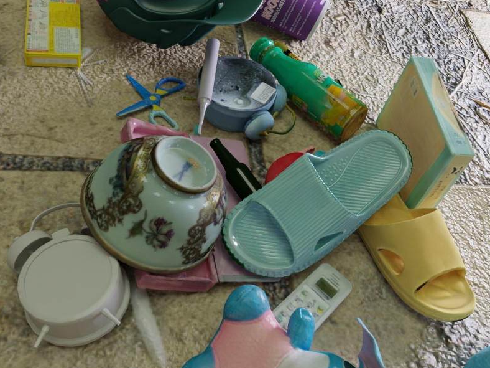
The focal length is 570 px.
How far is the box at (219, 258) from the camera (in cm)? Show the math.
Edges: (184, 132), (184, 291)
True span ≈ 20.0 cm
Span in the image = 291 − 132 = 159 px
Distance = focal length × true span / span in the image = 570 × 20.0 / 159 = 71.7 cm
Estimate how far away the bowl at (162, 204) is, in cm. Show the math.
Edges: (80, 204), (226, 204)
True span ≈ 15.8 cm
Span in the image = 226 − 80 = 146 px
Distance = focal length × true span / span in the image = 570 × 15.8 / 146 = 61.7 cm
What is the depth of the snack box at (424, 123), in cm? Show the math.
Edges: (412, 56), (434, 207)
True span ≈ 22.3 cm
Span in the image = √((434 − 412)² + (207 − 56)²) = 153 px
Distance = focal length × true span / span in the image = 570 × 22.3 / 153 = 83.1 cm
